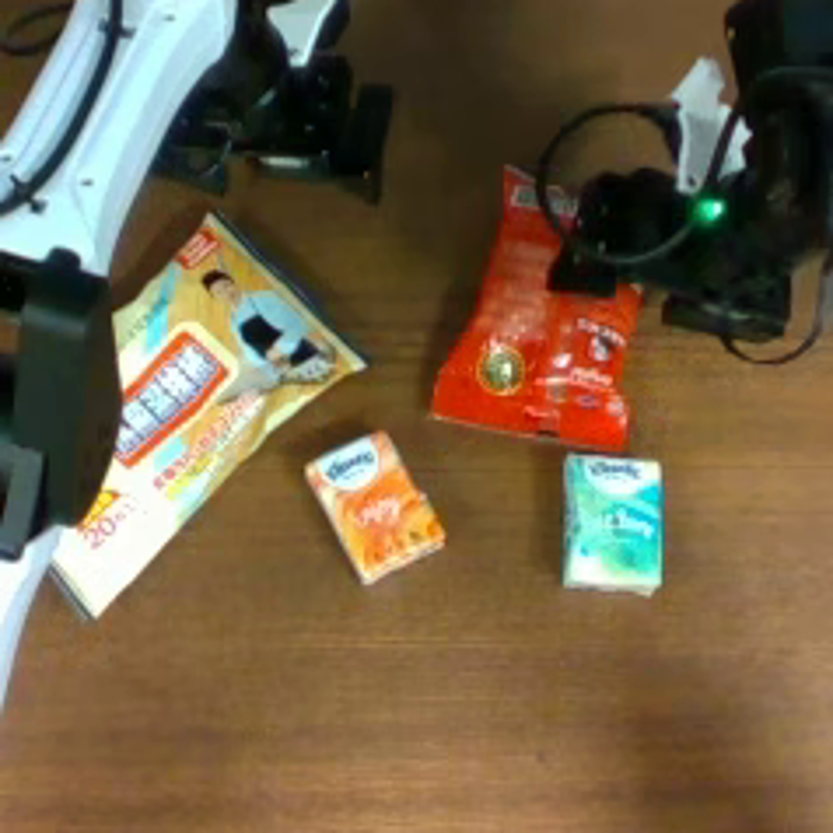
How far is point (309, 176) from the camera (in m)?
0.873
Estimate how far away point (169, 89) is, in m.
0.684
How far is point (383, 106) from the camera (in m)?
0.890
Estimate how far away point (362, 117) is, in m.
0.883
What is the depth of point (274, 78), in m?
0.835
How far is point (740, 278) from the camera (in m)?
0.808
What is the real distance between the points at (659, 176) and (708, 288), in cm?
6.4
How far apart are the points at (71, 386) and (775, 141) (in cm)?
32.0
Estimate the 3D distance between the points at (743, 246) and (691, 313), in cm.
6.7
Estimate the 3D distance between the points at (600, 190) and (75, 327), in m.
0.353
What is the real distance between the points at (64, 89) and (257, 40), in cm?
17.8
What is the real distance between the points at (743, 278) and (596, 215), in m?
0.083
